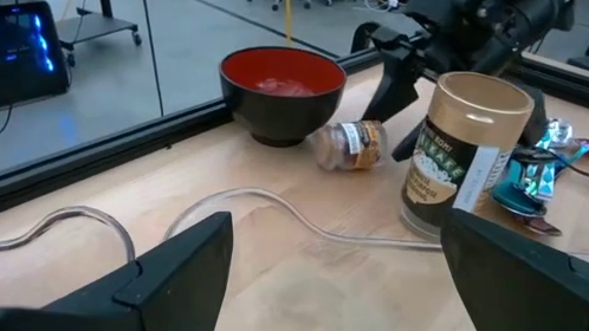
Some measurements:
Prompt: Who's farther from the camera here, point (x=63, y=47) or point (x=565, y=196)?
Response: Point (x=63, y=47).

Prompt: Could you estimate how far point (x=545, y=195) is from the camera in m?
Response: 0.304 m.

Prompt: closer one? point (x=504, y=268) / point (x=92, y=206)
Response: Point (x=504, y=268).

